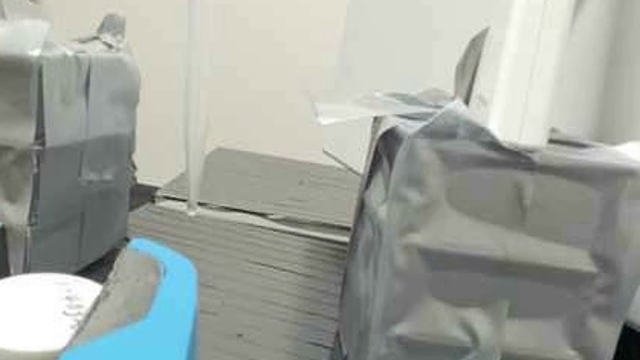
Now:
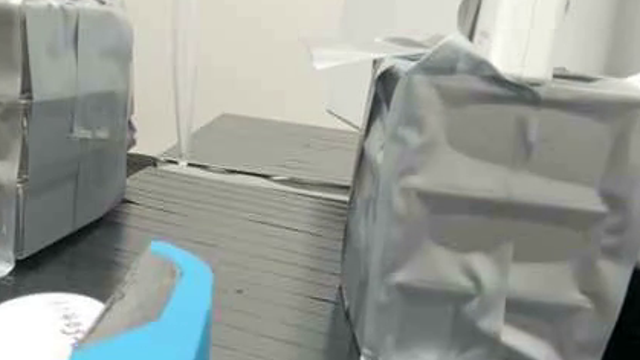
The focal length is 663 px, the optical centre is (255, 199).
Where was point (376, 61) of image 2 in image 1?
[377, 118]
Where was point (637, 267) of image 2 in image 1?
[626, 324]
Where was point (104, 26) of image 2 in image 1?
[114, 73]
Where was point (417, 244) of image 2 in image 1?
[417, 298]
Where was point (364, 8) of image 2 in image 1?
[361, 55]
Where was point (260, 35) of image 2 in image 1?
[254, 69]
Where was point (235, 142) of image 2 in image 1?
[232, 178]
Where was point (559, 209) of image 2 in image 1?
[552, 269]
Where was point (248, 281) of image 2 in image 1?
[248, 325]
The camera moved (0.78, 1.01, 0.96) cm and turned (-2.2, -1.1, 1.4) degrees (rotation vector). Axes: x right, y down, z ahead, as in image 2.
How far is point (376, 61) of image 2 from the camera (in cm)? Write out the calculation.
Same point in image 1: (377, 118)
Lens distortion: small
Without the rotation = (377, 118) rotated by (2.2, 1.1, -1.4) degrees = (389, 89)
Parallax in y = 89 - 61 = 28 px
Pixels from centre = 89 - 199 = -110 px
Depth = (focal length * move down - pixels from centre * move ahead) / parallax = (663 * 1.01 - (-110) * 0.96) / 28 = (669.63 - (-105.6)) / 28 = 775.23 / 28 = 27.7 cm
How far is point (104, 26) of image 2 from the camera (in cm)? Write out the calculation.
Same point in image 1: (114, 73)
Lens distortion: small
Without the rotation = (114, 73) rotated by (2.2, 1.1, -1.4) degrees = (123, 50)
Parallax in y = 50 - 26 = 24 px
Pixels from centre = 50 - 199 = -149 px
Depth = (focal length * move down - pixels from centre * move ahead) / parallax = (663 * 1.01 - (-149) * 0.96) / 24 = (669.63 - (-143.04)) / 24 = 812.67 / 24 = 33.9 cm
